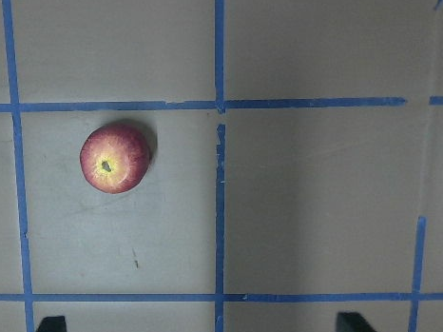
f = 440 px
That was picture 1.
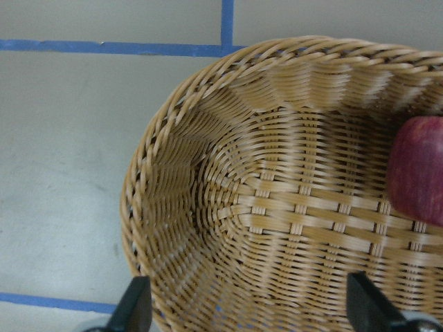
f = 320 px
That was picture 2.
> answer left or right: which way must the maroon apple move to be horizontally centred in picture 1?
Right.
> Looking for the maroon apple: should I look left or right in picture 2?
Right.
